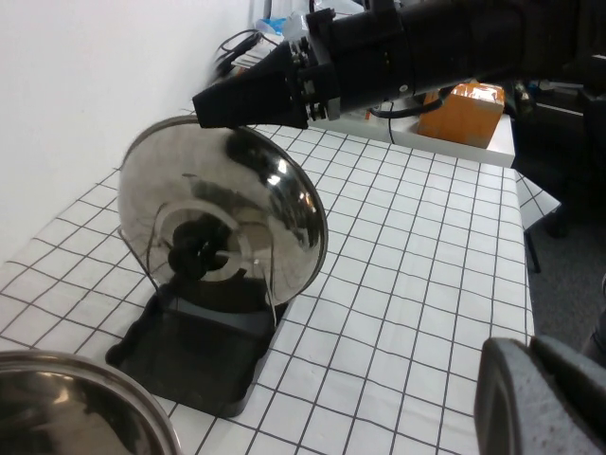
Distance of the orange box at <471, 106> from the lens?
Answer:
97.3 centimetres.
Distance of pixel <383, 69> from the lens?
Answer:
34.2 centimetres.
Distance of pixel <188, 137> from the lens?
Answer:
43.1 centimetres.
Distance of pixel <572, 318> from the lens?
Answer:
173.1 centimetres.
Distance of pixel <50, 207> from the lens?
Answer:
71.6 centimetres.
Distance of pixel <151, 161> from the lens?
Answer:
44.7 centimetres.
